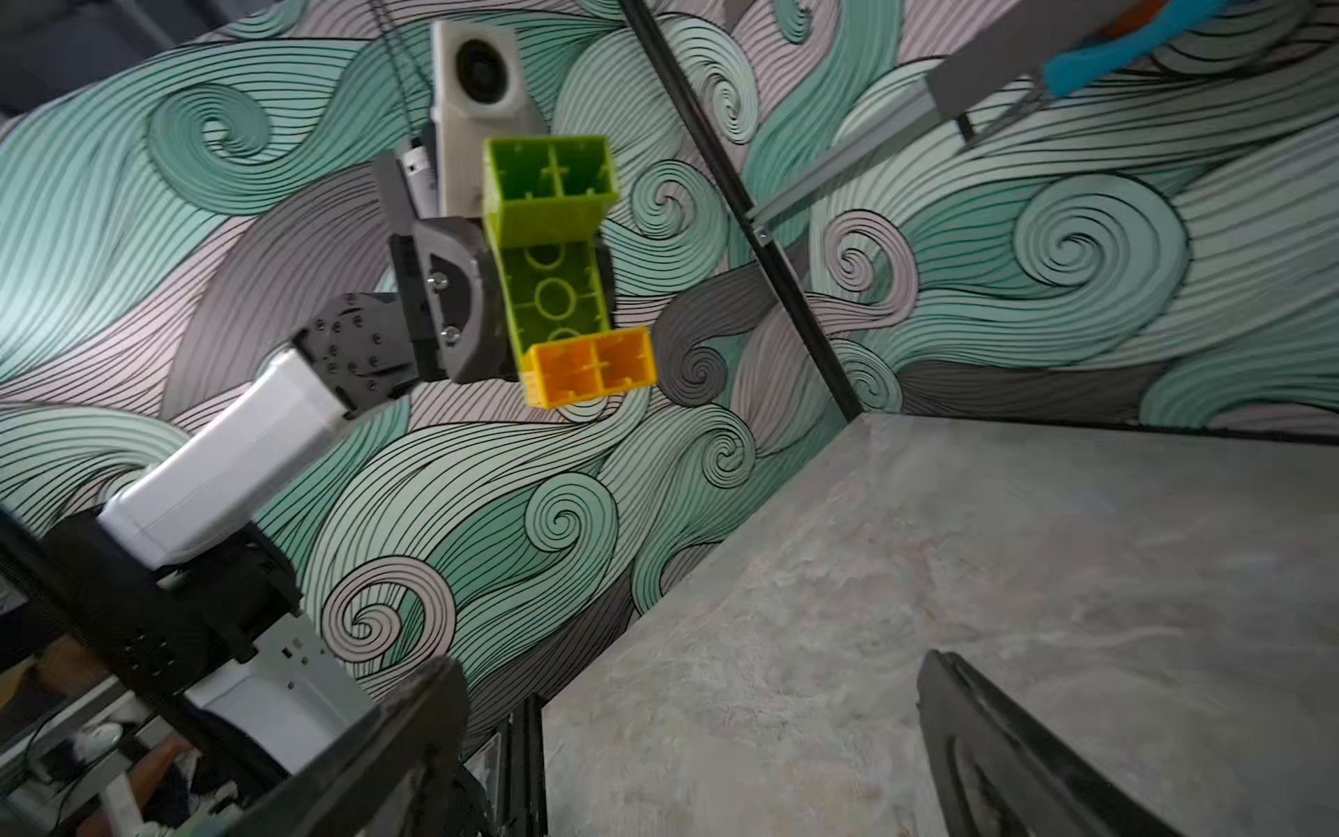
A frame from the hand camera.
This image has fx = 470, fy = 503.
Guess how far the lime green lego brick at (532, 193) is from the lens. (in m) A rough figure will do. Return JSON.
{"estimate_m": 0.12}
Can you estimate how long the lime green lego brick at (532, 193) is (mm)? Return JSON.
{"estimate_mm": 33}
